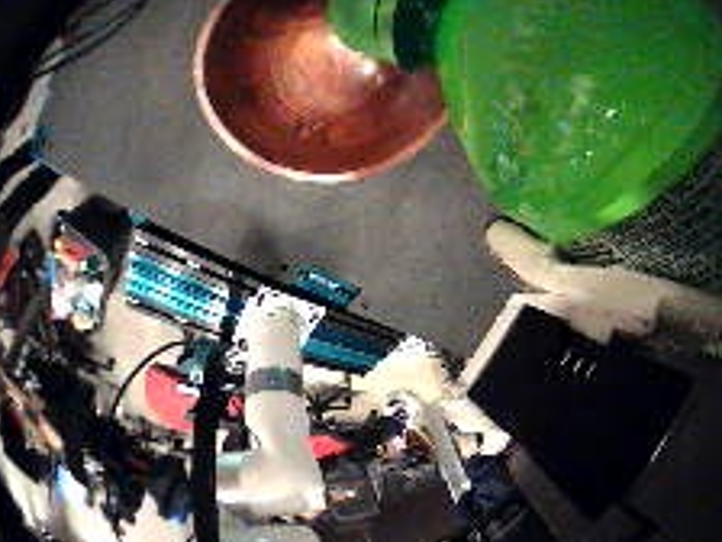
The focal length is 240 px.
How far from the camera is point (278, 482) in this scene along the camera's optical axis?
26.8 centimetres

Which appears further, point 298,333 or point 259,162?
point 298,333

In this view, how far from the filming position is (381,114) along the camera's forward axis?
19.8 centimetres

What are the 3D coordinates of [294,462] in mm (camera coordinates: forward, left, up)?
(292, 106, -263)

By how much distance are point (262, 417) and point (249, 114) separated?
1.238 feet

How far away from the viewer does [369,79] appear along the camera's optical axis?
20.6cm

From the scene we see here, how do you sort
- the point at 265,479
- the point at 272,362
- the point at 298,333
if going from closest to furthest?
the point at 265,479
the point at 272,362
the point at 298,333

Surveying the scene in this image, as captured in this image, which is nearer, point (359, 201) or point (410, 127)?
point (410, 127)

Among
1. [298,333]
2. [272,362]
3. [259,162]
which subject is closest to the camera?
[259,162]

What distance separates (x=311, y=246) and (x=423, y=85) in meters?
0.212

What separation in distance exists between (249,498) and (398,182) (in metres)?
0.468

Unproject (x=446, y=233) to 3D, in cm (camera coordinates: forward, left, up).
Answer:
(32.3, -11.3, 5.2)

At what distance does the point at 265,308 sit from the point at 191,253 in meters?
0.170

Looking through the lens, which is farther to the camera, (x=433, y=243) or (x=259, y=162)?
(x=433, y=243)

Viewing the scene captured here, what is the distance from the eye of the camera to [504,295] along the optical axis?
0.400 metres

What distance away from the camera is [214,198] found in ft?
0.862

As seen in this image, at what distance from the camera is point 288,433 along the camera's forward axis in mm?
324

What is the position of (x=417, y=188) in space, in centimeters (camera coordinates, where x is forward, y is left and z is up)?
(28.8, -6.4, 9.9)

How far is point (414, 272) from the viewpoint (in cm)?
35.1

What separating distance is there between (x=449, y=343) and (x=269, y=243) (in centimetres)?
36.7

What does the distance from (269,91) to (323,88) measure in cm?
5.1

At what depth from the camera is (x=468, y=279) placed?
1.215ft

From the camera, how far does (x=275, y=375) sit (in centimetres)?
39.1
